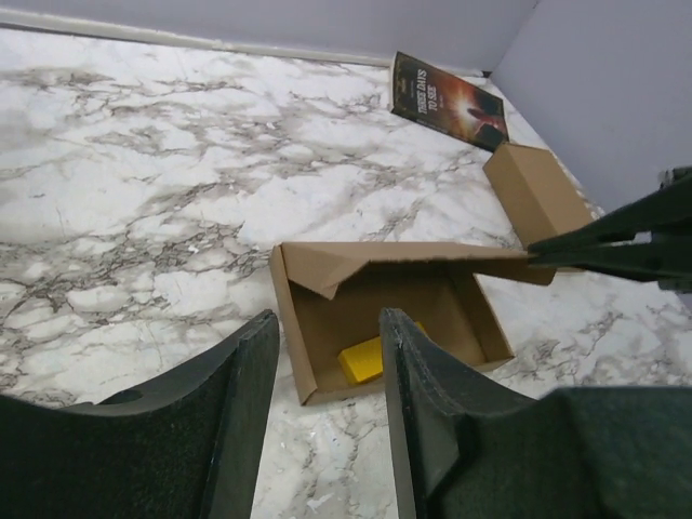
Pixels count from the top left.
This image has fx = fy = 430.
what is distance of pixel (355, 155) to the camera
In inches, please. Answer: about 20.8 inches
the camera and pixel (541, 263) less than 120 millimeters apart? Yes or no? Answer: no
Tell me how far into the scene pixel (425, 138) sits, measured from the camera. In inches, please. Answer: about 24.0 inches
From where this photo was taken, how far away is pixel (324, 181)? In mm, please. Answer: about 478 millimeters
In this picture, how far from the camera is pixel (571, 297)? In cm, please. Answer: about 52.4 centimeters
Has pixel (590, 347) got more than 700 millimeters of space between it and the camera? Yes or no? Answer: no
